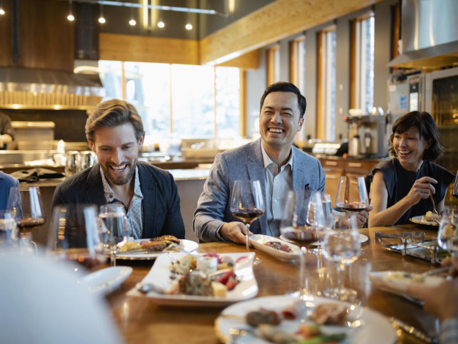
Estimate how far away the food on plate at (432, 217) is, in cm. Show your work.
Edges: (422, 215), (440, 218)
Actual size ≈ 8.6 cm
Size in pixels = √((440 - 422)² + (218 - 215)²) = 18 px
Focal length ≈ 420 px
Depth = focal length × actual size / size in pixels = 420 × 8.6 / 18 = 200.7 cm
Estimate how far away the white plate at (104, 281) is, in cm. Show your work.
Edges: (86, 286), (132, 269)
Actual size ≈ 13.3 cm
Size in pixels = √((132 - 86)² + (286 - 269)²) = 49 px
Depth = focal length × actual size / size in pixels = 420 × 13.3 / 49 = 114.0 cm
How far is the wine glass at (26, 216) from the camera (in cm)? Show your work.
Edges: (18, 186), (30, 240)
Actual size ≈ 17.3 cm
Size in pixels = √((30 - 18)² + (240 - 186)²) = 55 px
Depth = focal length × actual size / size in pixels = 420 × 17.3 / 55 = 132.1 cm
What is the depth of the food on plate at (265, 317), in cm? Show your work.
Edges: (245, 318), (279, 315)
Actual size ≈ 7.0 cm
Size in pixels = √((279 - 245)² + (318 - 315)²) = 34 px
Depth = focal length × actual size / size in pixels = 420 × 7.0 / 34 = 86.5 cm
